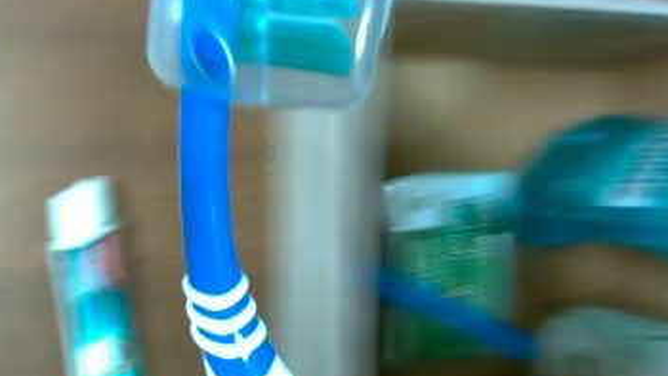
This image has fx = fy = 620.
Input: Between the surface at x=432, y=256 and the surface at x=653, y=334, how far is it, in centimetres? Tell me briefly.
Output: About 9.3 cm.
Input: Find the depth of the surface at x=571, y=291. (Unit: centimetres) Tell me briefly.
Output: About 34.7 cm.
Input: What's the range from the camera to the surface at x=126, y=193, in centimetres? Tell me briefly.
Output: That's 27.4 cm.
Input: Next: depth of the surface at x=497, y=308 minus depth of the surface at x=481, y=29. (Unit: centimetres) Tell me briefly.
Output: 4.3 cm farther.
